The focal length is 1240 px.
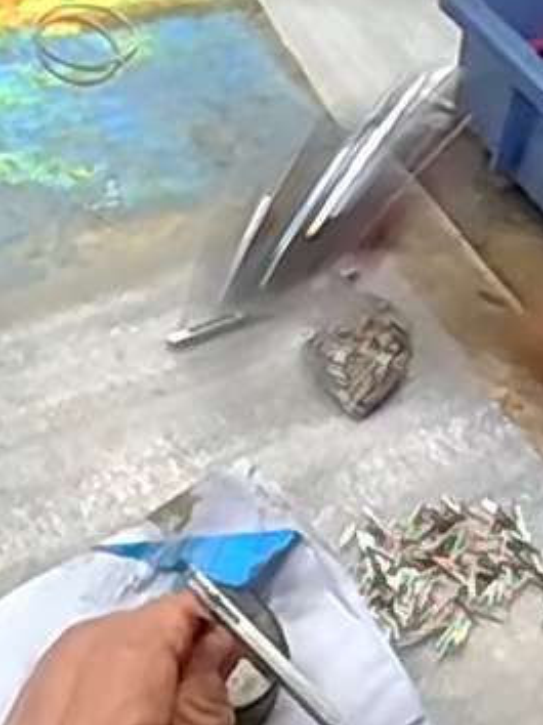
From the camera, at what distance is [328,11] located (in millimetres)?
630

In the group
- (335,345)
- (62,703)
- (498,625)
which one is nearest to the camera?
(62,703)

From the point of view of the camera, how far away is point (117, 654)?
1.022 ft

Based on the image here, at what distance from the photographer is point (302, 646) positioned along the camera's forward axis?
1.288ft

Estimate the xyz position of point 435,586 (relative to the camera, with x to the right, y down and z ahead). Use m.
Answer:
(0.058, 0.078, 0.457)

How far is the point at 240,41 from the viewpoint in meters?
0.627

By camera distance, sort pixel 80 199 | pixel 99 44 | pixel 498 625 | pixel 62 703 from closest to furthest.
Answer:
pixel 62 703 → pixel 498 625 → pixel 80 199 → pixel 99 44

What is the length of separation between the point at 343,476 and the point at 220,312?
0.086m

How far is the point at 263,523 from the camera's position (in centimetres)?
40.7

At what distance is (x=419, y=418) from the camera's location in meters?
0.497

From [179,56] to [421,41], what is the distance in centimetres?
12.3

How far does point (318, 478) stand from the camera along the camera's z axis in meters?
0.476

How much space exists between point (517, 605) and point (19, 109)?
0.320 meters

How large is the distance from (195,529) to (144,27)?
1.059 feet

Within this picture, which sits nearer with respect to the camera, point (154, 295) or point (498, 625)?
point (498, 625)

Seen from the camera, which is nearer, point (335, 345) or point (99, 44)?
point (335, 345)

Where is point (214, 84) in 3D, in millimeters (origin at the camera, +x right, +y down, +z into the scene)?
(-29, -139, 609)

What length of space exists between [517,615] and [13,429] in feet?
0.630

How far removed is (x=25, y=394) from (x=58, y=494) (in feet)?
0.153

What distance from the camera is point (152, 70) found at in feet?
2.007

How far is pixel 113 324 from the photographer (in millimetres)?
505

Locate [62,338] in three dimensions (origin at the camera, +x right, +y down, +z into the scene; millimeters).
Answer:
(-84, -10, 497)

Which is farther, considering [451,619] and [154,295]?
[154,295]
